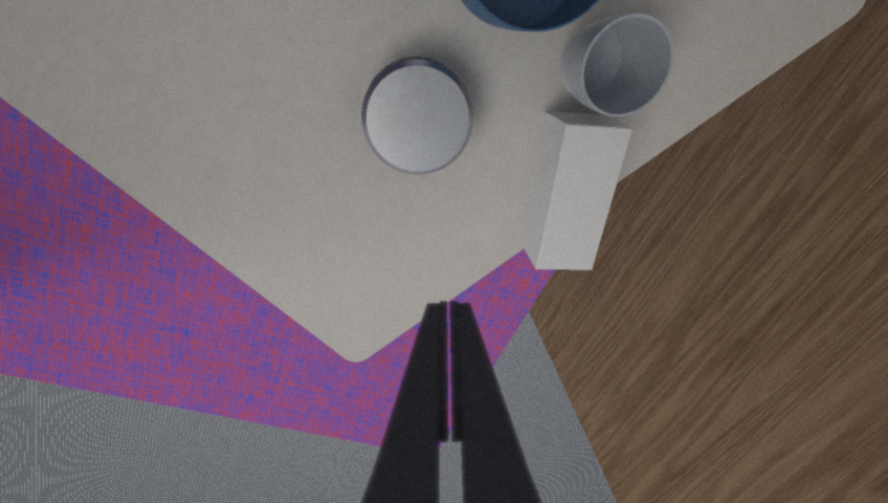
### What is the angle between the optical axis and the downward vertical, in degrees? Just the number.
29

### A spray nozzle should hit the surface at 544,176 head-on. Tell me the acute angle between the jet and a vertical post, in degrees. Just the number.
90

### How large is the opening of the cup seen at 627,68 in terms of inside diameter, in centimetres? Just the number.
6.0

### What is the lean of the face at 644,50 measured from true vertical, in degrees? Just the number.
6

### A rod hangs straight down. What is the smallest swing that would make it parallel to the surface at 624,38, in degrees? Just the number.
12

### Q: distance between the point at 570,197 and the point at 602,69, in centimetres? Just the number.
10.8

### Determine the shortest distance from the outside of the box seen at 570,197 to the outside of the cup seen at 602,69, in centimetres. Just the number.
0.8

